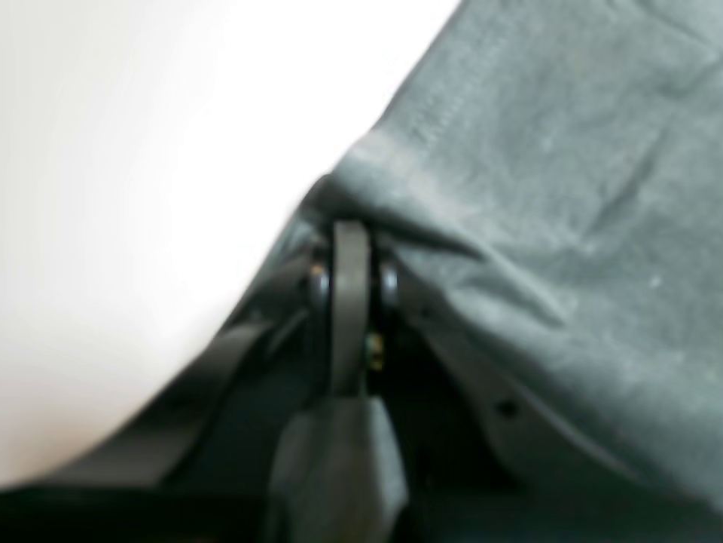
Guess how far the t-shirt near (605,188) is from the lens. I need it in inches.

5.1

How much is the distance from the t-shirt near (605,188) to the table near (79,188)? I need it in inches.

6.5

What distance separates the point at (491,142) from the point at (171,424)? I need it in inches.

4.7

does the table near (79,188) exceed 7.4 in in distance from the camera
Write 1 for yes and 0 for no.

0

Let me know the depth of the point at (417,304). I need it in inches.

3.6

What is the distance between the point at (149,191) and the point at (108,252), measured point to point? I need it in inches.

0.9

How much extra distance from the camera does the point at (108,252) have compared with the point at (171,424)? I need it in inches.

2.6

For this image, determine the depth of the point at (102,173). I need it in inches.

5.0

